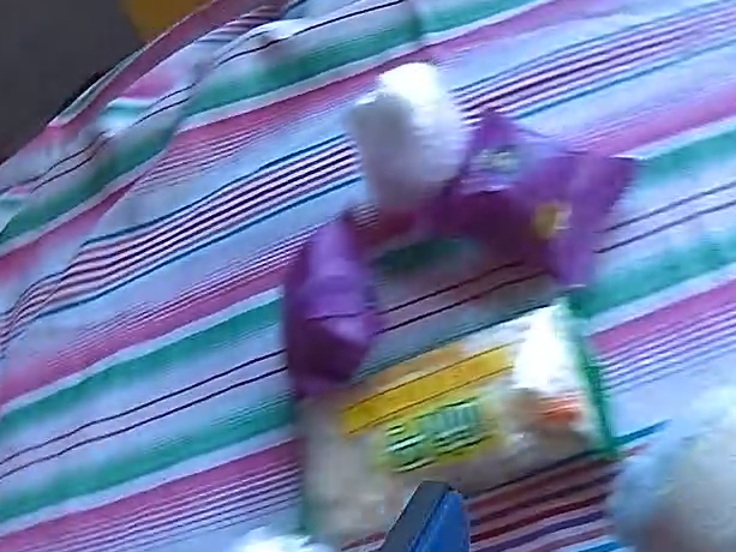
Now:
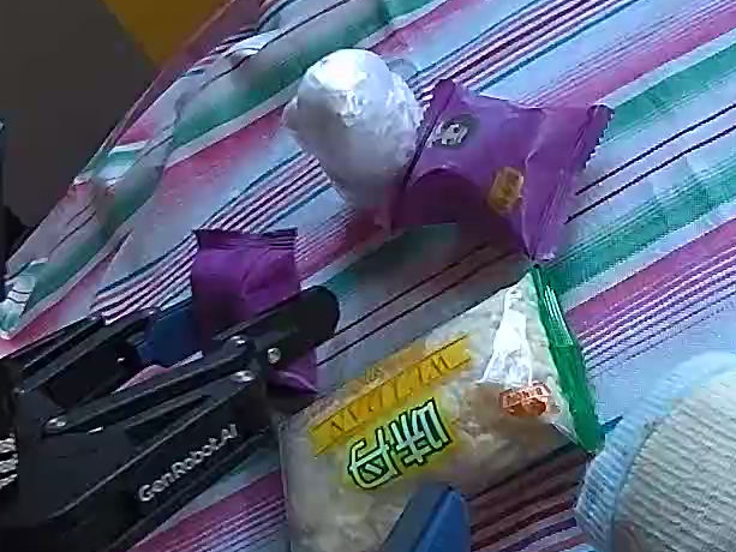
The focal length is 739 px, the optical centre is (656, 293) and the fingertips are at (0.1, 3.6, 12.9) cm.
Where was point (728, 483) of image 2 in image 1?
out of view
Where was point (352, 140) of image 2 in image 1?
[414, 150]
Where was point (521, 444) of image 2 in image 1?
[544, 447]
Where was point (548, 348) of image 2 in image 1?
[579, 366]
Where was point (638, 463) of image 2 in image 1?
[676, 468]
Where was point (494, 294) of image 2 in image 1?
[529, 311]
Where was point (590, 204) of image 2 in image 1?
[614, 244]
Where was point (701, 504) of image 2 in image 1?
[730, 506]
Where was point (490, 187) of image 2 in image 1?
[534, 216]
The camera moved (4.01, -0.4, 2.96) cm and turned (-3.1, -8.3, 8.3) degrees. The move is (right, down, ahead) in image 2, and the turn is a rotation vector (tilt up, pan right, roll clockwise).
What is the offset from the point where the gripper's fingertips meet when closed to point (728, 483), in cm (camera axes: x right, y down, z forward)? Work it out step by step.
In image 1: out of view, so can't triangulate
Depth ≈ 13.7 cm
Right of the camera = (x − centre x) × depth / focal length = (728 − 656) × 13.7 / 739 = 1.3 cm
Down from the camera = (y − centre y) × depth / focal length = (483 − 293) × 13.7 / 739 = 3.5 cm
Offset = (right, down, depth) − fingertips = (1.3, 3.5, 13.7) − (0.1, 3.6, 12.9) = (1.2, -0.1, 0.8) cm
Between the fingers? maybe
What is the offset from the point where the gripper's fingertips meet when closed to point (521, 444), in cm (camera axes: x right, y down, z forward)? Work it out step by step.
In image 1: (544, 447)
Lens distortion: small
Without the rotation = (544, 447) rotated by (3.1, 8.3, -8.3) degrees = (672, 411)
Disparity in x = 672 − 521 = 151 px
Pixels from centre = 672 − 656 = 16 px
Depth = (focal length × move right − pixels from centre × move ahead) / disparity = (739 × 4.01 − 16 × 2.96) / 151 = (2963.39 − 47.36) / 151 = 2916.03 / 151 = 19.3 cm
Right of the camera ≈ -3.6 cm
Down from the camera ≈ 4.1 cm
Offset = (right, down, depth) − fingertips = (-3.6, 4.1, 19.3) − (0.1, 3.6, 12.9) = (-3.7, 0.5, 6.4) cm
Between the fingers? no
